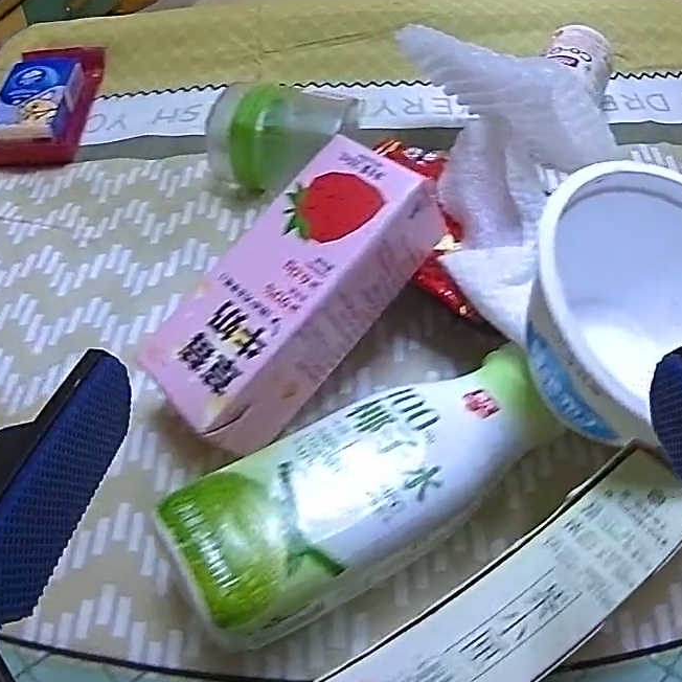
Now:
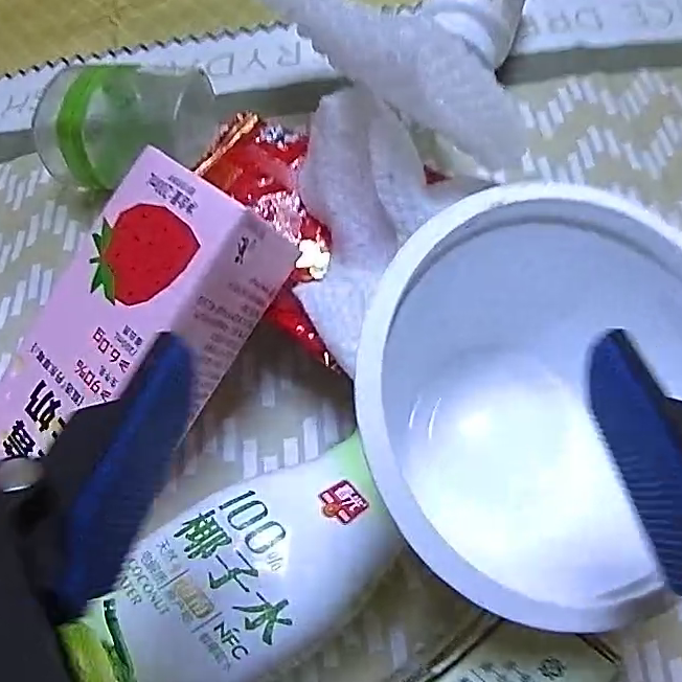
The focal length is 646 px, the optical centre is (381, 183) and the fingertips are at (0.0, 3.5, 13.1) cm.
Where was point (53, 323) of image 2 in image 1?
[242, 259]
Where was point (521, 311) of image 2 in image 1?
[627, 260]
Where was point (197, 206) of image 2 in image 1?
[384, 175]
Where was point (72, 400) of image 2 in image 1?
[260, 314]
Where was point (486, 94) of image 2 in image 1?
[598, 125]
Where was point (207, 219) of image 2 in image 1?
[393, 183]
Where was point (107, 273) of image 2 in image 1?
[301, 220]
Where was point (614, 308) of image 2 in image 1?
out of view
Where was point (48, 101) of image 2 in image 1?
[222, 105]
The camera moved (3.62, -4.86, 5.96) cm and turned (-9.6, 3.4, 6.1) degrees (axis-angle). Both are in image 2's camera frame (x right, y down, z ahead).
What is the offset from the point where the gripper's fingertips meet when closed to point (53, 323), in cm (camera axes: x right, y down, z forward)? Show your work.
In image 1: (242, 259)
Lens distortion: too large to triangulate
Estimated depth: about 17.7 cm
Right of the camera: about -10.1 cm
Down from the camera: about 4.3 cm
Offset = (right, down, depth) - fingertips = (-10.1, 4.3, 17.7) - (0.0, 3.5, 13.1) = (-10.1, 0.8, 4.6) cm
Would closing now pinch that exact spot? no
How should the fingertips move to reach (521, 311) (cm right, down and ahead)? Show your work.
In image 1: (627, 260)
Lens distortion: large, but it mostly cancels out here
Without the rotation = (627, 260) rotated by (9.6, -3.4, -6.1) degrees = (584, 127)
Disparity in y = 127 - 311 = -184 px
Pixels from centre = 127 - 183 = -56 px
Depth = (focal length * move down - pixels from centre * move ahead) / disparity = (646 * (-4.86) - (-56) * 5.96) / (-184) = (-3139.56 - (-333.76)) / (-184) = -2805.8 / (-184) = 15.2 cm
Right of the camera = (x - centre x) * depth / focal length = (521 - 381) * 15.2 / 646 = 3.3 cm
Down from the camera = (y - centre y) * depth / focal length = (311 - 183) * 15.2 / 646 = 3.0 cm
Offset = (right, down, depth) - fingertips = (3.3, 3.0, 15.2) - (0.0, 3.5, 13.1) = (3.3, -0.5, 2.1) cm
Would closing now pinch that exact spot? no
